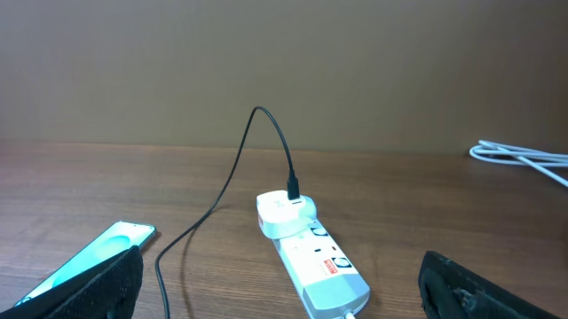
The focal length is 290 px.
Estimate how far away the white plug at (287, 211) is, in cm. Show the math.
Real size ≈ 7.0 cm
Endpoints: (258, 219), (314, 205)
Apparent size = √((314 - 258)² + (219 - 205)²) = 58 px
Depth = focal length · real size / apparent size = 290 · 7.0 / 58 = 35.0 cm
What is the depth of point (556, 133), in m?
0.570
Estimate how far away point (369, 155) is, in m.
0.617
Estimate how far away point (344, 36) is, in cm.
53.9
